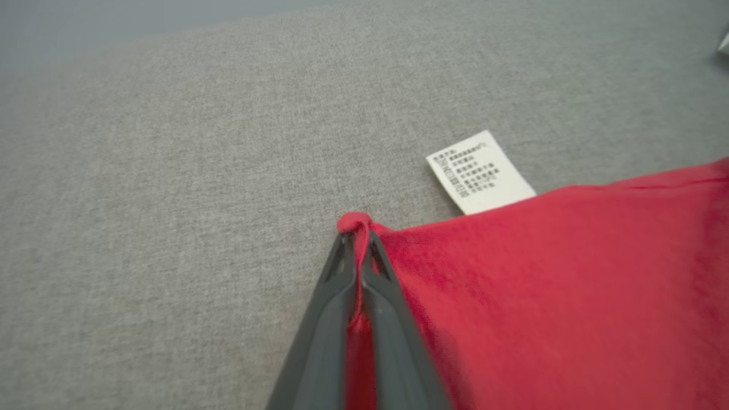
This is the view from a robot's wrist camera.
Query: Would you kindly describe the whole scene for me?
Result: A red cloth item lies across the lower right of the view, with its edge held between two dark gripper fingers. A white tag with dark print sticks out from its upper edge. Behind it is a grey surface that looks like woven fabric, and a bit of something white shows at the upper right edge.
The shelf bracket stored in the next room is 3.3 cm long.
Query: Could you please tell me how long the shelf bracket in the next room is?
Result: The shelf bracket is 3.3 cm long.
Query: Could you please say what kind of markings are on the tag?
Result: It has several lines of small, dark printed text.
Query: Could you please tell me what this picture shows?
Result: A dark gripper is pinching the edge of a red piece of fabric, which has a white printed label and lies on a grey surface.
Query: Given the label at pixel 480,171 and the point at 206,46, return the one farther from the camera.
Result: point at 206,46
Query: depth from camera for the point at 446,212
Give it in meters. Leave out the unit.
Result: 0.103
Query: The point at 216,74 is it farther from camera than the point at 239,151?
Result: Yes.
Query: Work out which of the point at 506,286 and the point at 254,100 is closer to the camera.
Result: point at 506,286
